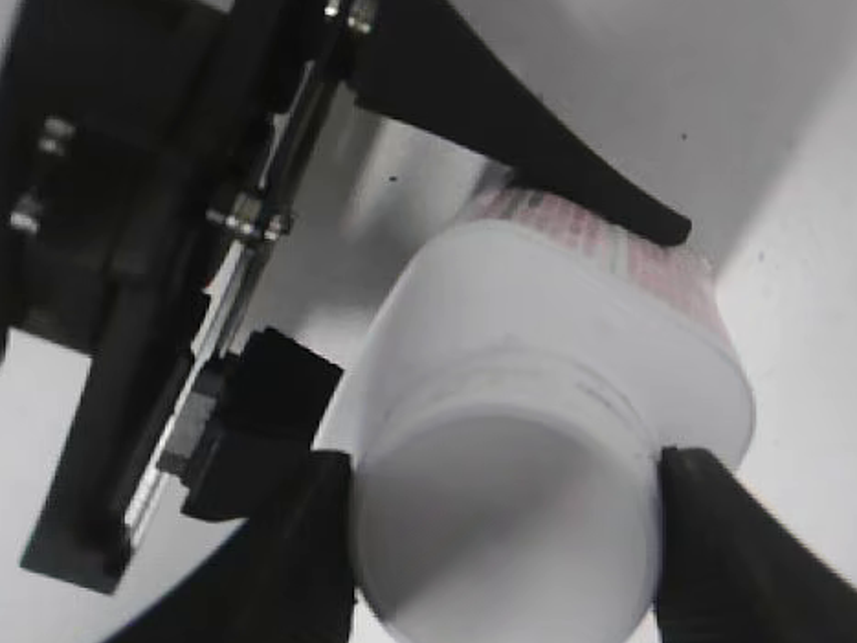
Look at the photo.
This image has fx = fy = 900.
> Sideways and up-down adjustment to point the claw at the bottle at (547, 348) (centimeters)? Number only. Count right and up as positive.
+0.5, +2.1
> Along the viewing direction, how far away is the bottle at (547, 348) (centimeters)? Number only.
12.0
